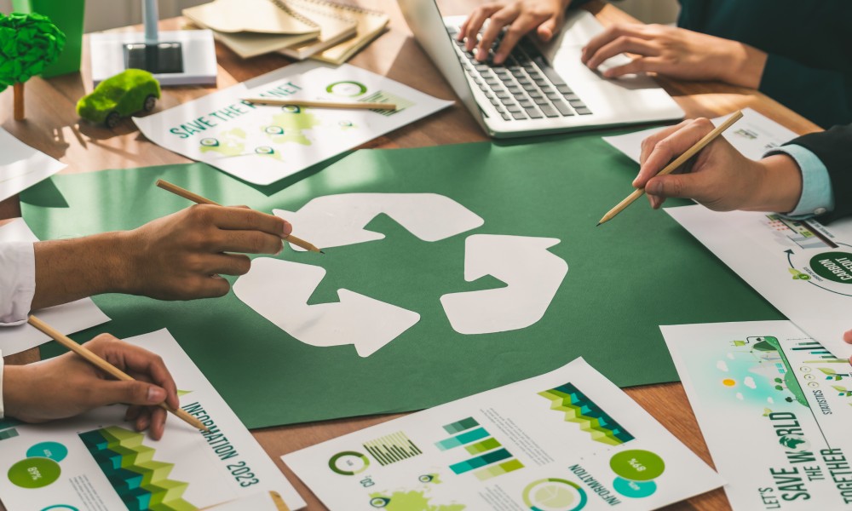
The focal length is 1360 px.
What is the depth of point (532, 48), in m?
1.690
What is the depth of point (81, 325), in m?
1.182
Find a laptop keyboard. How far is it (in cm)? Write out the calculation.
Location: (521, 83)
Edge pixels: (446, 28), (590, 113)
Apparent size = √((590 - 446)² + (113 - 28)²) = 167 px
Actual size ≈ 19.6 cm
Depth = focal length × actual size / apparent size = 1360 × 19.6 / 167 = 159.6 cm
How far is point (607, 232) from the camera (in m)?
1.349
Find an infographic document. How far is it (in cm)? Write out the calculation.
Location: (286, 125)
Edge pixels: (148, 138), (450, 102)
Apparent size = √((450 - 148)² + (138 - 102)²) = 304 px
Actual size ≈ 33.5 cm
Depth = focal length × actual size / apparent size = 1360 × 33.5 / 304 = 149.9 cm
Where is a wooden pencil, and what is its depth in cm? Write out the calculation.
Location: (106, 366)
Edge pixels: (28, 318), (209, 429)
Apparent size = √((209 - 28)² + (429 - 318)²) = 212 px
Actual size ≈ 16.9 cm
Depth = focal length × actual size / apparent size = 1360 × 16.9 / 212 = 108.4 cm
